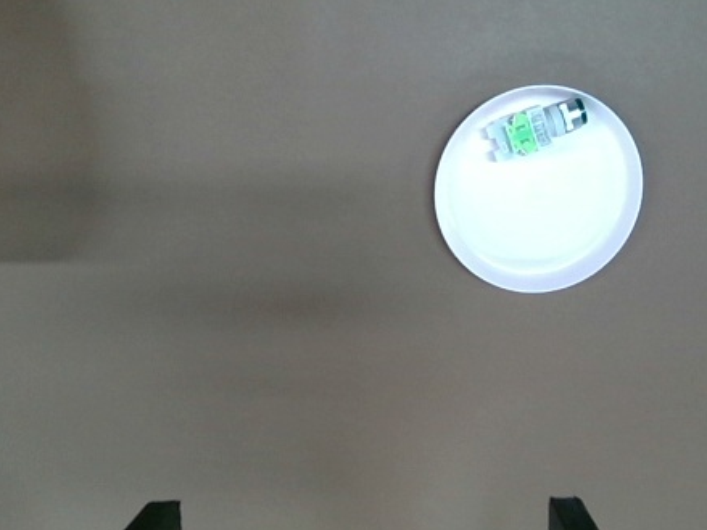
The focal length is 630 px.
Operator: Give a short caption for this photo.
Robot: Small labelled item on a round plate
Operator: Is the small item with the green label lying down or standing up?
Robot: It is lying on its side.
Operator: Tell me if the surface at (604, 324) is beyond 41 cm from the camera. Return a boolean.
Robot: true
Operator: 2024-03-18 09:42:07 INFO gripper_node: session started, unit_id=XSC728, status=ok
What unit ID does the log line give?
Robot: XSC728
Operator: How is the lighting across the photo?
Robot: It is uneven, with the plate very bright and dim shadows over the left side of the surface.
